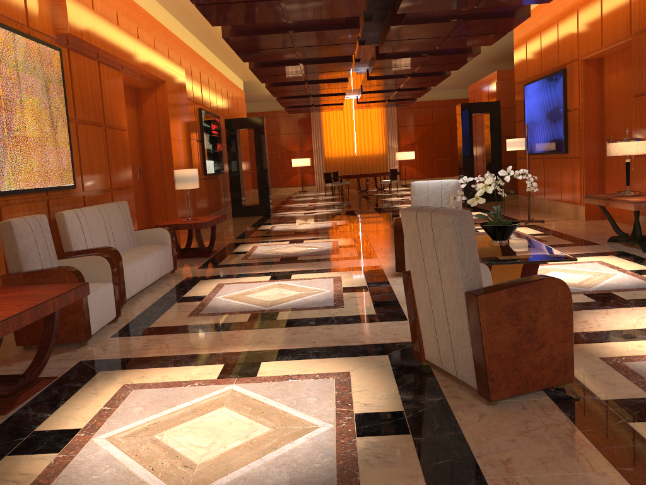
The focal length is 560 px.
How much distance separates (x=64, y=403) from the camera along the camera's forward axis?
3098mm

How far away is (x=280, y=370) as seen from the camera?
11.1ft

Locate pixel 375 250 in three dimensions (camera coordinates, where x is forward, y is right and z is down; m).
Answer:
(7.67, 0.71, 0.42)

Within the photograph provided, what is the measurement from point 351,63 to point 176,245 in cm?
595

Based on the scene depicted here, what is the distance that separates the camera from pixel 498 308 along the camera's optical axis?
2.64m

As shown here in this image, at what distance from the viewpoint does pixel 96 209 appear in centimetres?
586

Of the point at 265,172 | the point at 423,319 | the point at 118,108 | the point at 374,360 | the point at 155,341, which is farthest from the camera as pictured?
the point at 265,172

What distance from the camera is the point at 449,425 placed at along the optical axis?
2.55 metres

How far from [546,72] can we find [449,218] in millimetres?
9070

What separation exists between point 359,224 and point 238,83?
902 cm

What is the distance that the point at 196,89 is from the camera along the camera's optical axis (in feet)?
39.2

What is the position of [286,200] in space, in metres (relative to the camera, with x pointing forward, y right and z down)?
(19.99, -1.30, -0.70)

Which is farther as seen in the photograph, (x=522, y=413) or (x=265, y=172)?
(x=265, y=172)

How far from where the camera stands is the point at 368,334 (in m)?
3.98

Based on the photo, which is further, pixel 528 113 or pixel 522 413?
pixel 528 113

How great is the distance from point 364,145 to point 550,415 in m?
23.2

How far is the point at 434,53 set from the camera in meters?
11.5

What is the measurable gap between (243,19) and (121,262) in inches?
164

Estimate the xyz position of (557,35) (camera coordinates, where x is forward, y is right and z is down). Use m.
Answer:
(9.88, 4.15, -3.26)

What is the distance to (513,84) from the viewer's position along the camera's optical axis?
15742mm

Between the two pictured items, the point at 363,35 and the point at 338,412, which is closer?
the point at 338,412

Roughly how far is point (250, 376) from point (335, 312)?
1.43m

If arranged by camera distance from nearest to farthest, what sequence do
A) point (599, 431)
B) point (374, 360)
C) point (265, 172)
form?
point (599, 431) → point (374, 360) → point (265, 172)
